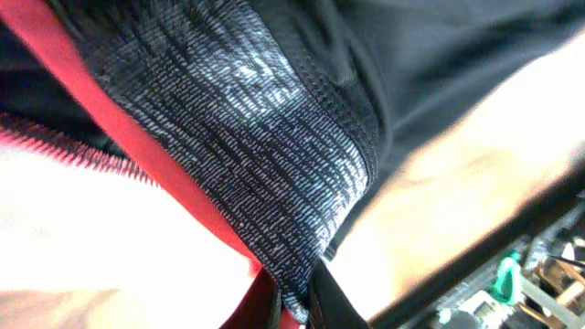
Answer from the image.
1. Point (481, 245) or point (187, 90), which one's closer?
Point (187, 90) is the nearer one.
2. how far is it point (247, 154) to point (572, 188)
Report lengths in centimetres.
Somewhere around 41.5 cm.
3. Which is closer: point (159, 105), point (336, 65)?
Point (159, 105), I think.
